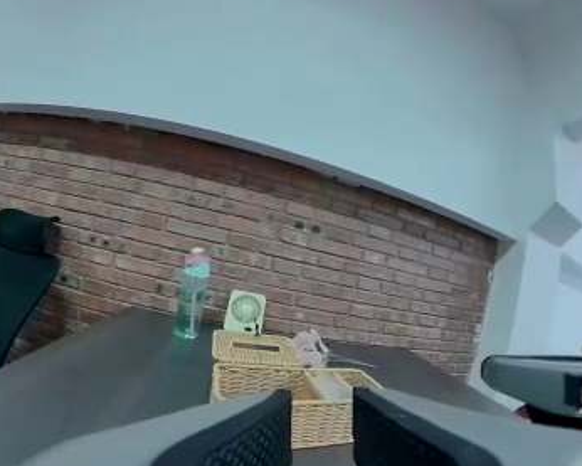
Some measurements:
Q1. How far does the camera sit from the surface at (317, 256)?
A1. Looks like 1038 mm.

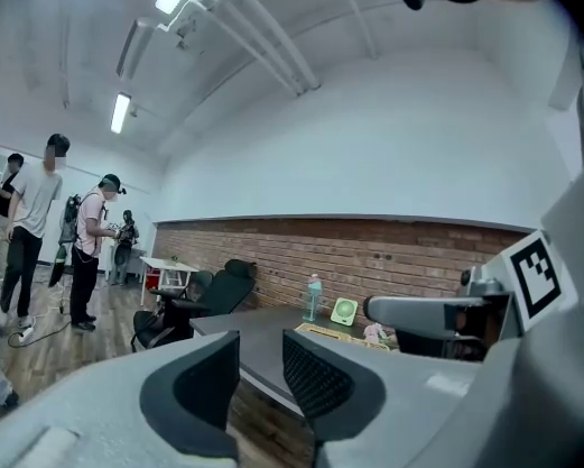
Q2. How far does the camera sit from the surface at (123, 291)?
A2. Looks like 2053 mm.

